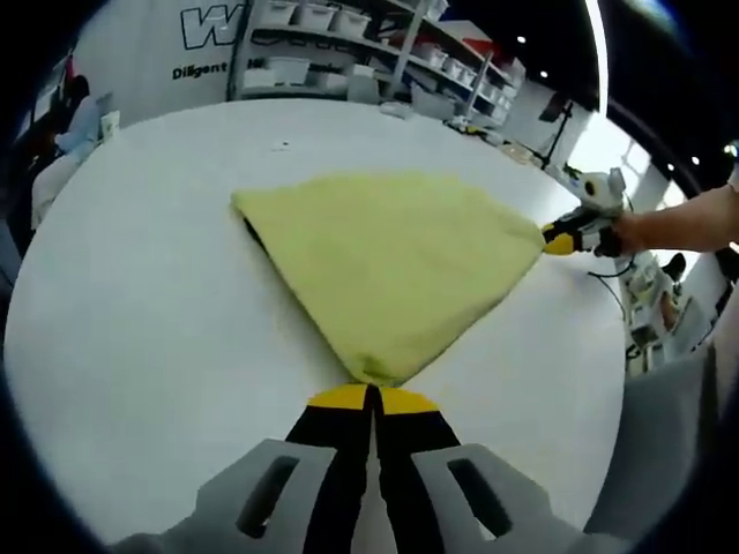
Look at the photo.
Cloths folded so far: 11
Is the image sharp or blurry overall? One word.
Blurry
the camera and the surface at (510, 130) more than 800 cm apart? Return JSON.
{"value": false}
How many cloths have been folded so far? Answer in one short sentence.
11 cloths have been folded so far.
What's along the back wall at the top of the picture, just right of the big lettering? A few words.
Shelves holding white bins
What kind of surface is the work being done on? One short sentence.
It's being done on a smooth white tabletop.
